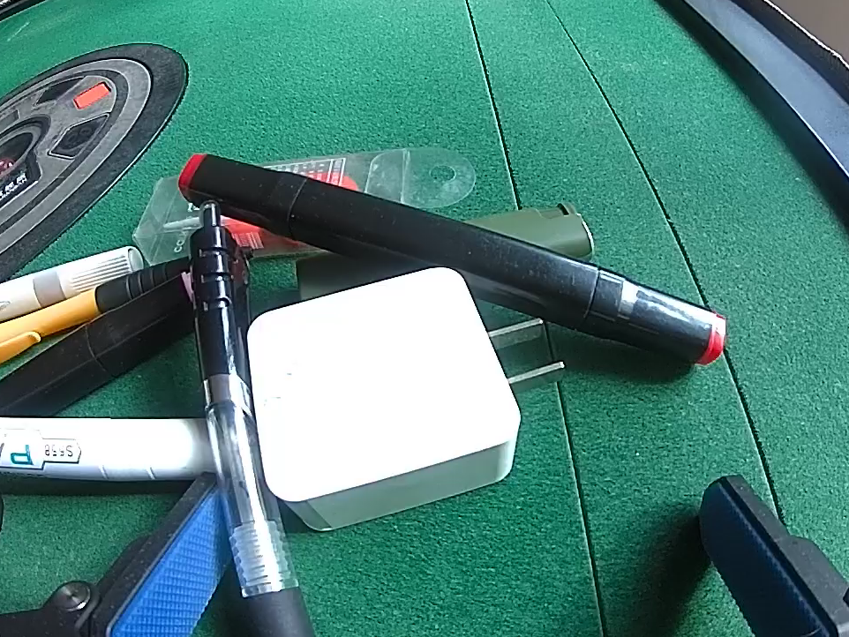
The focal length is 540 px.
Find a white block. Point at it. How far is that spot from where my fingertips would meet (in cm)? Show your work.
Where the fingertips would meet: at (478, 468), depth ≈ 12.9 cm
White block: at (385, 403), depth ≈ 10.0 cm
Forward = object depth - fingertip depth = 10.0 - 12.9 = -2.9 cm
Right of the fingertips ≈ -1.8 cm
Down from the fingertips ≈ -2.1 cm
Total distance = √(forward² + right² + down²) = √((-2.9)² + (-1.8)² + (-2.1)²) = 4.0 cm
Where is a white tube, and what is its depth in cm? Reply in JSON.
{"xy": [51, 447], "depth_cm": 9.4}
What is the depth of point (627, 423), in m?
0.12
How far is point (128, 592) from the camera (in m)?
0.06
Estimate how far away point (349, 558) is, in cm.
10.4
